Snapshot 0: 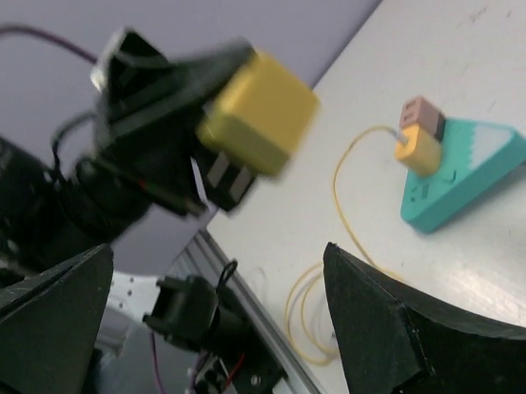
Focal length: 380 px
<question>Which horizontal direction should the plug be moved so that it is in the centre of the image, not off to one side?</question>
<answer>left</answer>
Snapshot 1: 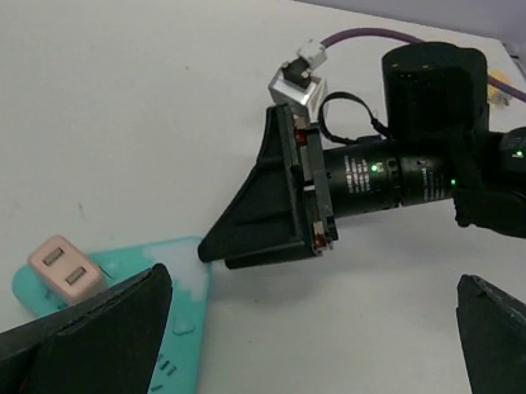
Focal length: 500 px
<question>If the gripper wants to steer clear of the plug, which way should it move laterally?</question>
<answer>right</answer>
